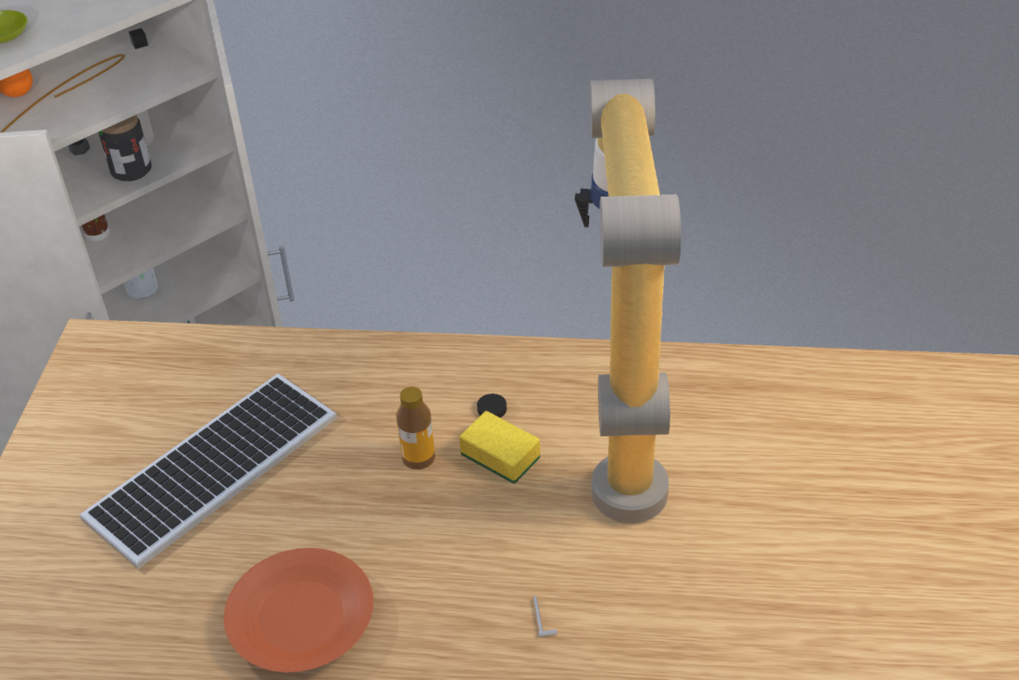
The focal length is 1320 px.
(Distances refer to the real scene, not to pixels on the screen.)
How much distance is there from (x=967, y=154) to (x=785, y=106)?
542 millimetres

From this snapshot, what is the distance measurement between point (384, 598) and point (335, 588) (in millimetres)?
66

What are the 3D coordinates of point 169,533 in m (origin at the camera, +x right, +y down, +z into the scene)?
(-0.456, 0.260, 1.776)

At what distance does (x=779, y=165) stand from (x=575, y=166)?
574mm

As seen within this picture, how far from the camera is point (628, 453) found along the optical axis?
1712mm

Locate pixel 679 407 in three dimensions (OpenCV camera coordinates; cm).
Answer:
(24.8, 9.8, 193.1)

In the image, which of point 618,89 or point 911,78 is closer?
point 618,89

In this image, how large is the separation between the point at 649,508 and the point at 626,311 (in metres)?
0.332

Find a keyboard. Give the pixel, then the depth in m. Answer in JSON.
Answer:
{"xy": [206, 470], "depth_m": 1.853}

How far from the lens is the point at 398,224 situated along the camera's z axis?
3585 millimetres

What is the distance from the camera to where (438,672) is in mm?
1620

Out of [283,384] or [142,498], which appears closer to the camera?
[142,498]

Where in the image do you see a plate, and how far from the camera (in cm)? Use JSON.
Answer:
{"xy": [298, 610], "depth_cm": 169.0}

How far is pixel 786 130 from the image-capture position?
3.838m

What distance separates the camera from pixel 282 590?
1.713 m

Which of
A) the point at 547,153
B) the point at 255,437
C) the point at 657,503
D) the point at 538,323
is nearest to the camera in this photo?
the point at 657,503

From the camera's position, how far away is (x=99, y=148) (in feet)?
9.471

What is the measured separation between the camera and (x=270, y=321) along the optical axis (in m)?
3.242

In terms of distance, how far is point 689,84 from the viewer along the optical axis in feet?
13.237
